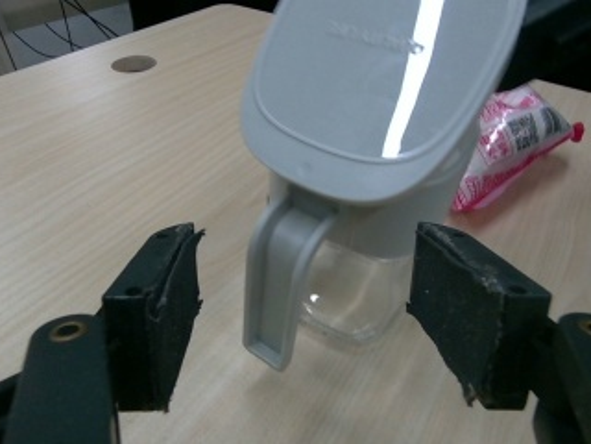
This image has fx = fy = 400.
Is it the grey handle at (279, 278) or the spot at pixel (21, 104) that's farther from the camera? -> the spot at pixel (21, 104)
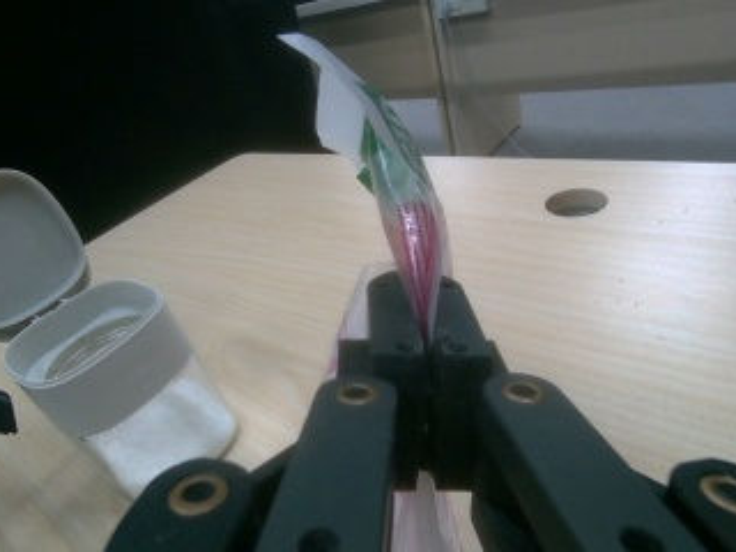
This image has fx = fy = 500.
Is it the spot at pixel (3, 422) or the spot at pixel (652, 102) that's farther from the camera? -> the spot at pixel (652, 102)
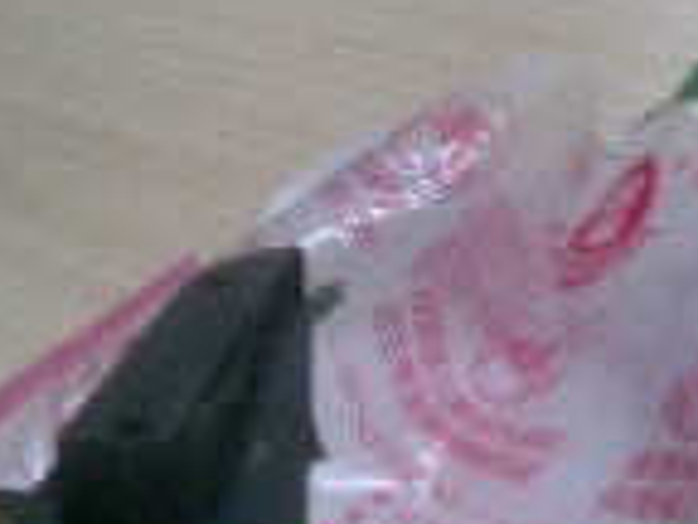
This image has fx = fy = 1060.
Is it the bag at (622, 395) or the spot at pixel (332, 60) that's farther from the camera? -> the spot at pixel (332, 60)
